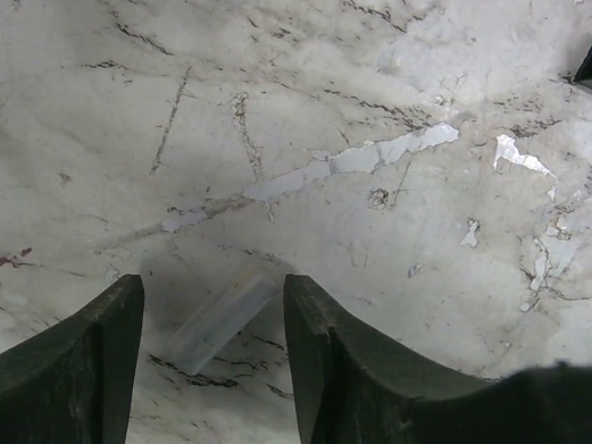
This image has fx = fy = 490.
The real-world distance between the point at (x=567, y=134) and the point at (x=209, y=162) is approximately ten centimetres.
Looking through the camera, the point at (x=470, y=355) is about sixteen centimetres away.
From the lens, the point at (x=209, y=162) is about fourteen centimetres away.
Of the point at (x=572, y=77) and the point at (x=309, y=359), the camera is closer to the point at (x=309, y=359).
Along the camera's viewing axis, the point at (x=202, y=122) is fourteen centimetres out.
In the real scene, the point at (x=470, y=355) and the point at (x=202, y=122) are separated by eleven centimetres, point to point.
